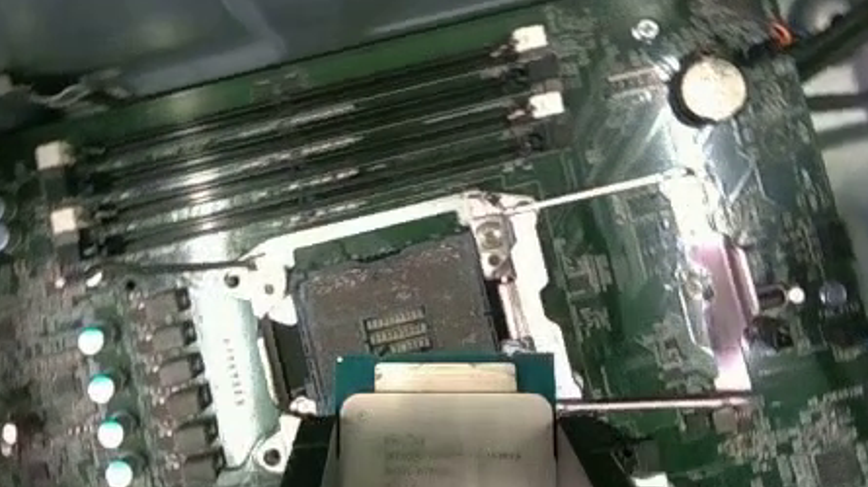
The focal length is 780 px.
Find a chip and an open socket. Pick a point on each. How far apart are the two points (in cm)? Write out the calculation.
Chip: pixel (441, 486), depth: about 15.2 cm
Open socket: pixel (383, 310), depth: about 23.7 cm
Difference across the image: about 2.2 cm
Depth difference = 23.7 - 15.2 = 8.5 cm
Distance = sqrt(difference across the image^2 + depth difference^2) = sqrt(2.2^2 + 8.5^2) = 8.8 cm
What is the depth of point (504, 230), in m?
0.236
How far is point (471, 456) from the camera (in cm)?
15.3
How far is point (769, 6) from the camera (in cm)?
24.7
